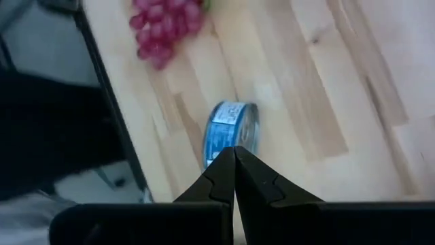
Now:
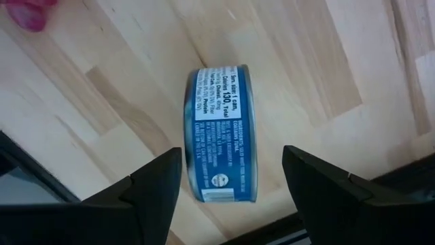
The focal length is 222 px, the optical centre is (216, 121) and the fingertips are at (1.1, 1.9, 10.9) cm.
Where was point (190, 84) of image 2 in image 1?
[218, 106]
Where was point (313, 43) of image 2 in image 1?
[311, 102]
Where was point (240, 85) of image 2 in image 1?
[241, 110]
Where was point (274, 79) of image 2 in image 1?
[282, 122]
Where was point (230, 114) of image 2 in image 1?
[230, 122]
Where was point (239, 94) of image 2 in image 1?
[238, 114]
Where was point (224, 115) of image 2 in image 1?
[227, 121]
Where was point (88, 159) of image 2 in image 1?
[158, 148]
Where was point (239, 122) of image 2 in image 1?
[233, 126]
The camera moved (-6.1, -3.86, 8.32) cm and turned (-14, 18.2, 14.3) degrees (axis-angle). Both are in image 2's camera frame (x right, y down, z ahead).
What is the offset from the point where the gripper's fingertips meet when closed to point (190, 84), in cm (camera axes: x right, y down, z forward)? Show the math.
In image 1: (218, 106)
Lens distortion: small
Without the rotation = (218, 106) rotated by (14, -18.2, -14.3) degrees = (132, 57)
Disparity in x = 132 - 190 = -58 px
Pixels from centre = 132 - 216 = -84 px
Depth = (focal length · move right - pixels from centre · move ahead) / disparity = (222 · (-6.1) - (-84) · 8.32) / (-58) = (-1354.2 - (-698.88)) / (-58) = -655.32 / (-58) = 11.3 cm
Right of the camera = (x - centre x) · depth / focal length = (190 - 216) · 11.3 / 222 = -1.3 cm
Down from the camera = (y - centre y) · depth / focal length = (84 - 121) · 11.3 / 222 = -1.9 cm
Offset = (right, down, depth) - fingertips = (-1.3, -1.9, 11.3) - (1.1, 1.9, 10.9) = (-2.4, -3.8, 0.4) cm
If I closed now, would that point be between the fingertips? no
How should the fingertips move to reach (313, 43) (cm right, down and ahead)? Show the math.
In image 1: (311, 102)
Lens distortion: small
Without the rotation = (311, 102) rotated by (14, -18.2, -14.3) degrees = (225, 34)
Disparity in x = 225 - 313 = -88 px
Pixels from centre = 225 - 216 = 9 px
Depth = (focal length · move right - pixels from centre · move ahead) / disparity = (222 · (-6.1) - 9 · 8.32) / (-88) = (-1354.2 - 74.88) / (-88) = -1429.08 / (-88) = 16.2 cm
Right of the camera = (x - centre x) · depth / focal length = (313 - 216) · 16.2 / 222 = 7.1 cm
Down from the camera = (y - centre y) · depth / focal length = (43 - 121) · 16.2 / 222 = -5.7 cm
Offset = (right, down, depth) - fingertips = (7.1, -5.7, 16.2) - (1.1, 1.9, 10.9) = (6.0, -7.6, 5.3) cm
If I closed now, would that point be between the fingertips? no
